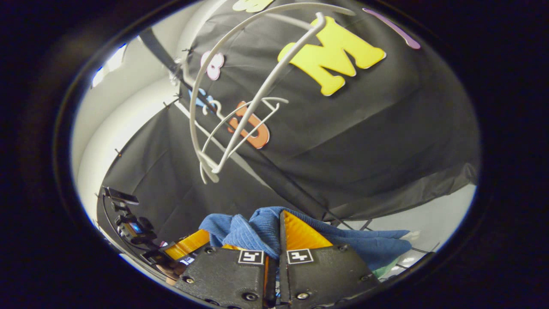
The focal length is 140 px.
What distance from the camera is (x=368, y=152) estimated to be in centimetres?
56.8

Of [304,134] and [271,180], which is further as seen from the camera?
[271,180]

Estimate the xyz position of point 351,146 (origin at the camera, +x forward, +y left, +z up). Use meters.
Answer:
(0.587, -0.368, 0.063)

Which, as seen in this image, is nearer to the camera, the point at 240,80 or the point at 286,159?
the point at 240,80

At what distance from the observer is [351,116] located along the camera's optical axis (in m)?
0.485

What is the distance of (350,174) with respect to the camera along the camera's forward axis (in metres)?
0.716

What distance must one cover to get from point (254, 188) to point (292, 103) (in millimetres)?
726

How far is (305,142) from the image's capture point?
2.266 feet

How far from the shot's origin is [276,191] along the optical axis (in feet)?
3.678

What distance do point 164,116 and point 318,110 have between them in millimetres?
1042

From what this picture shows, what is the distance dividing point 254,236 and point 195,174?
3.140 feet

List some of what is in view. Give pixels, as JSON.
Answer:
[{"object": "blue garment", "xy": [257, 231]}]

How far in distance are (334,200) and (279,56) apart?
3.592 ft

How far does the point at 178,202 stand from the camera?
2.767ft

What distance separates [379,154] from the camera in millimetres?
541

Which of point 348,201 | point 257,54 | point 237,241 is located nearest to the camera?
point 237,241

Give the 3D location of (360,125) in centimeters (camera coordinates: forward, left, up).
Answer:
(49.4, -36.8, 15.7)

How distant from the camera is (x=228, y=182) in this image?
0.918 metres
